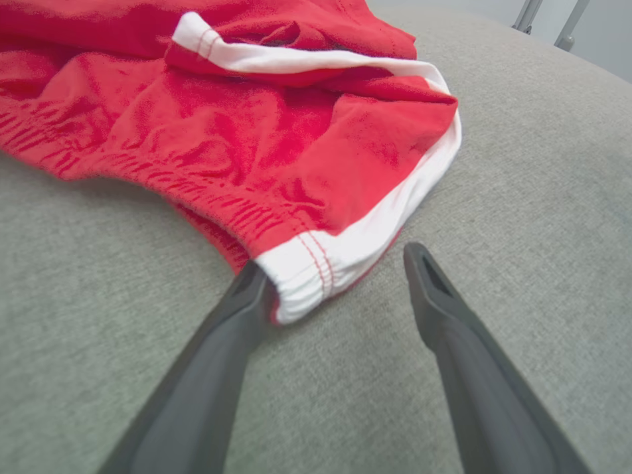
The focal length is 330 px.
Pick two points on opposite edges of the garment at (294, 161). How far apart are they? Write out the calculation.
True size ≈ 16.7 cm
Edges: (24, 161), (451, 161)
Size in pixels = 451 − 24 = 427 px
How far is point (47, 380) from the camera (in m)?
0.082
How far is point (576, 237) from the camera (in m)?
0.161
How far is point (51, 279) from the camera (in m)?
0.098
